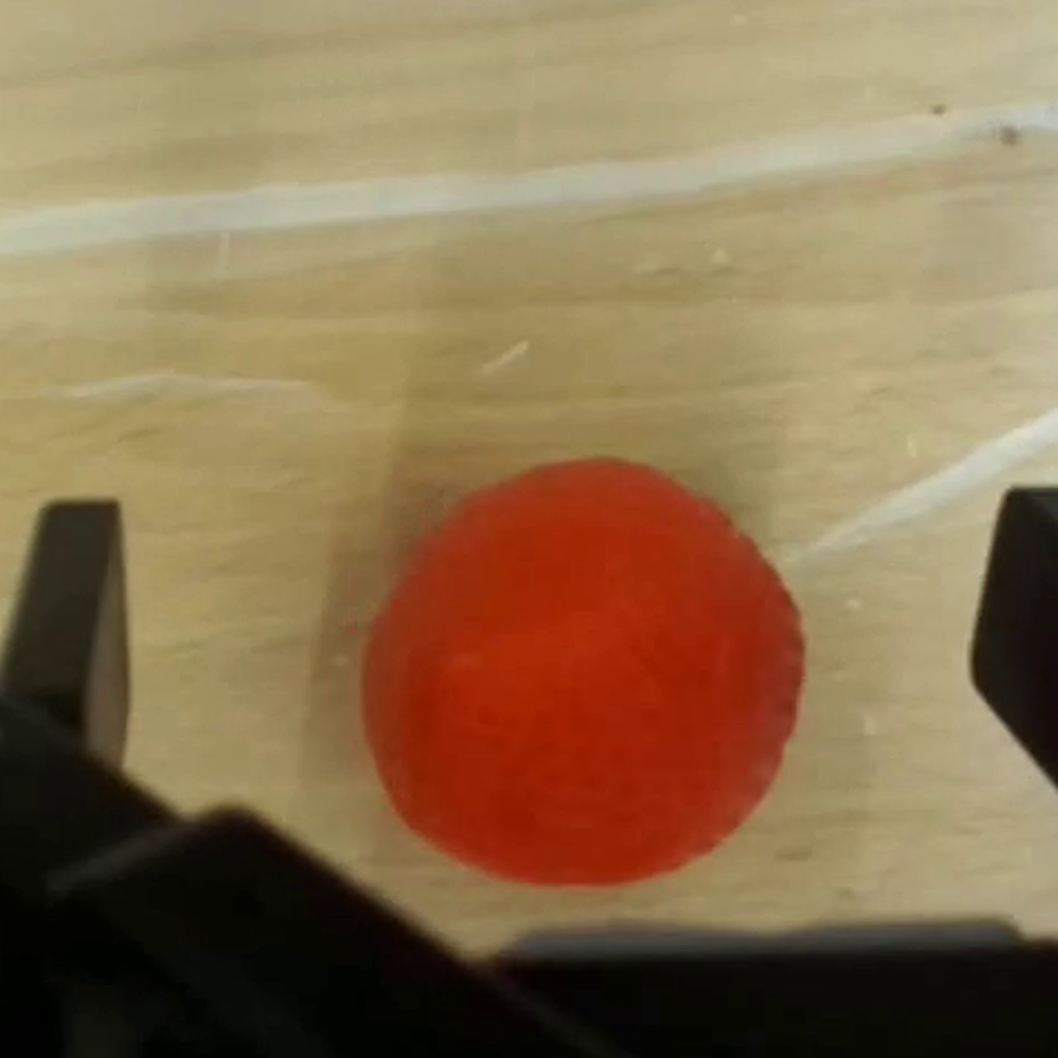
[request] Does a 0.1 m opening suffice to grasp the red toy across its width?
[reply] Yes.
[request] What's the camera depth reading for the red toy?
[reply] Approximately 0.149 m.
